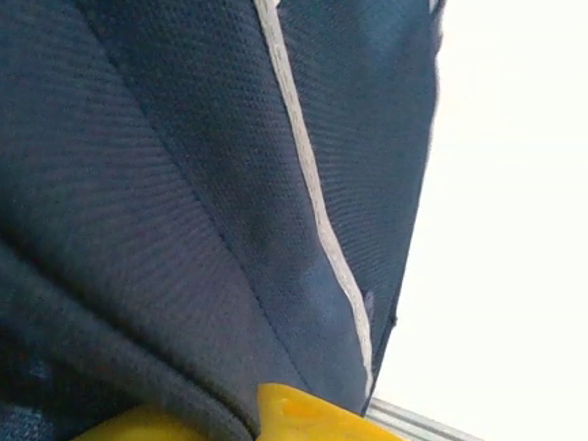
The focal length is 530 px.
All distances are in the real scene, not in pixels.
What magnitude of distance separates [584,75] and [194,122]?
49.8 cm

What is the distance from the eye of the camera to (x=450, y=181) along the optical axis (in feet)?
2.009

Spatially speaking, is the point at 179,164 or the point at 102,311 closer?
the point at 102,311

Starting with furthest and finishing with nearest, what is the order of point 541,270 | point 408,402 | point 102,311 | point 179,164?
point 408,402
point 541,270
point 179,164
point 102,311

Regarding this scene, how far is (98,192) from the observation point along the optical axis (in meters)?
0.060

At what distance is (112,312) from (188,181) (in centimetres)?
2.9

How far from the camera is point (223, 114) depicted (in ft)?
0.275

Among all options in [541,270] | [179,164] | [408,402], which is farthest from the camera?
[408,402]

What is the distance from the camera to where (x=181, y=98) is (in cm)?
7.6

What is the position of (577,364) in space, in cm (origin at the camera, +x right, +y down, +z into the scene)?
(34.5, 17.7, 67.8)

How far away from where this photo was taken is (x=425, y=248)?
68.4cm

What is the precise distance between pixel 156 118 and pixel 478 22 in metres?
0.493

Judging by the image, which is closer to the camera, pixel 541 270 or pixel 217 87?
pixel 217 87

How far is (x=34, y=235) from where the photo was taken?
0.052 metres

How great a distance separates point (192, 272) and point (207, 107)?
0.025 meters

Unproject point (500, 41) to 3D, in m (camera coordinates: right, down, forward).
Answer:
(0.183, -0.160, 0.503)

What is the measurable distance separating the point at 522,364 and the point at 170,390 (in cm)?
74.7

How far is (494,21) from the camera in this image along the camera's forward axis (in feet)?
1.625

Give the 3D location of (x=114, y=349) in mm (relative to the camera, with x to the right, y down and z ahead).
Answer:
(-21, 15, 60)

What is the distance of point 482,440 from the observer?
33.75 inches

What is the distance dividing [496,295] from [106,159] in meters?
0.677

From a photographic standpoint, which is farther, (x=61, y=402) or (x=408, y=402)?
(x=408, y=402)

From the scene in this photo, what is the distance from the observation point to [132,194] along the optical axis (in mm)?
67
